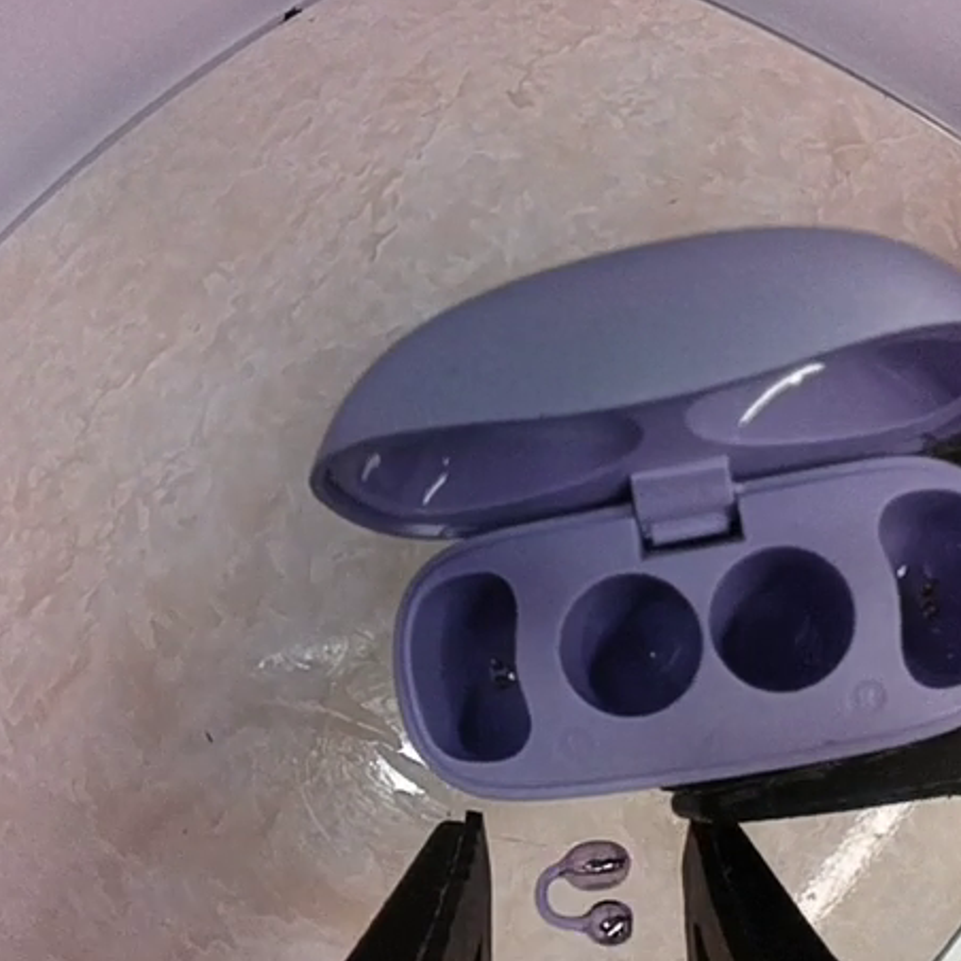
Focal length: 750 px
Turning the image 90 degrees counterclockwise, in which half would the purple charging case at 713,577 land, bottom or top?
top

If one arm comes in from the left edge of the photo and another from the right, which arm is nearer to the purple charging case at 713,577, right or left?
right

